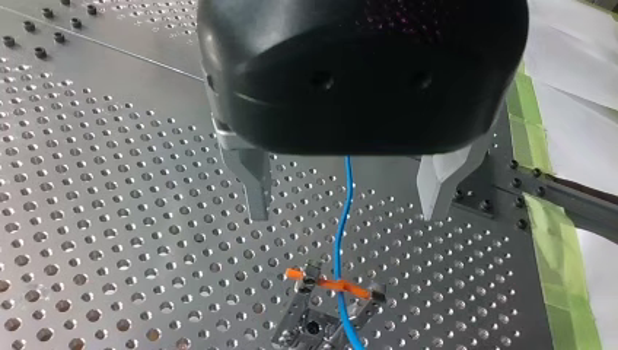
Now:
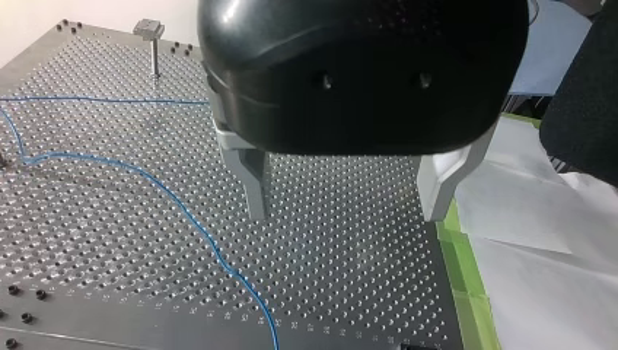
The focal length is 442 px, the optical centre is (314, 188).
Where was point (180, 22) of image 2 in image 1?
out of view
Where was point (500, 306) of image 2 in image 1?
[556, 139]
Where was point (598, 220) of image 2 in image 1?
out of view
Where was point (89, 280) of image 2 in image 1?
[141, 13]
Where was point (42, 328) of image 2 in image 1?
[91, 35]
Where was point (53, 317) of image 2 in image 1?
[102, 30]
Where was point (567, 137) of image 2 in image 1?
out of view
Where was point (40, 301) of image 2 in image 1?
[90, 15]
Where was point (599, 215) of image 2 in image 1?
out of view
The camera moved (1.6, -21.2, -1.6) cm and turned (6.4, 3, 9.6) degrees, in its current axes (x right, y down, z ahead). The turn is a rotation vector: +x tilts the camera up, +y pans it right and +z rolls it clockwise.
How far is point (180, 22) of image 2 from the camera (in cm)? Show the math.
Same point in image 1: out of view, so can't triangulate
Depth by eye ≈ 140.9 cm
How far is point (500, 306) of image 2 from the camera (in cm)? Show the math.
Same point in image 1: (556, 139)
Lens distortion: small
Without the rotation = (556, 139) rotated by (-6.4, -3, -9.6) degrees = (517, 153)
Disparity in y = 153 - 306 = -153 px
Pixels from centre = 153 - 188 = -35 px
Depth = (focal length × move down - pixels from centre × move ahead) / disparity = (442 × (-21.2) - (-35) × (-1.6)) / (-153) = (-9370.4 - 56) / (-153) = -9426.4 / (-153) = 61.6 cm
